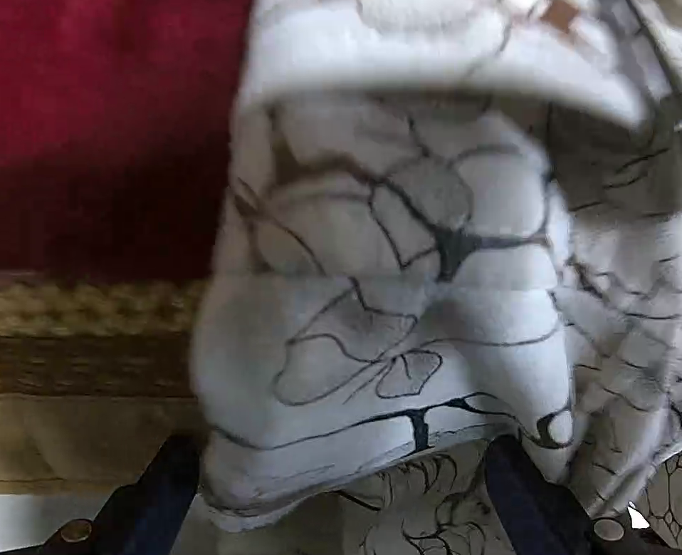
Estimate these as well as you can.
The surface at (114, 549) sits 57 millimeters from the camera.
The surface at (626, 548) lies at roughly 53 millimeters from the camera.
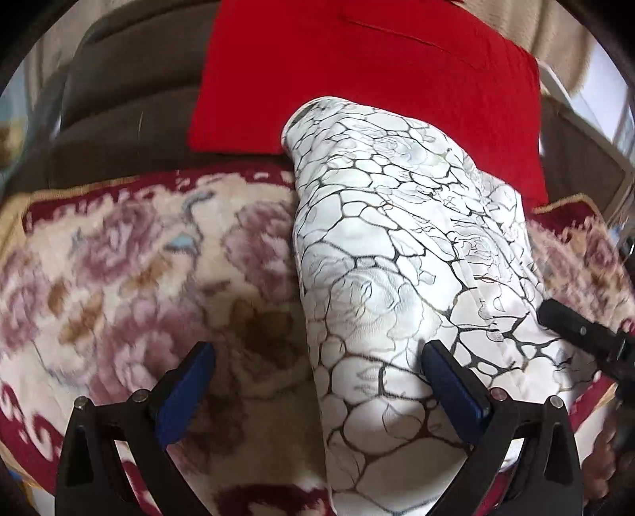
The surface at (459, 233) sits 151 millimeters from the camera.
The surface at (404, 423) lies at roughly 79 millimeters from the camera.
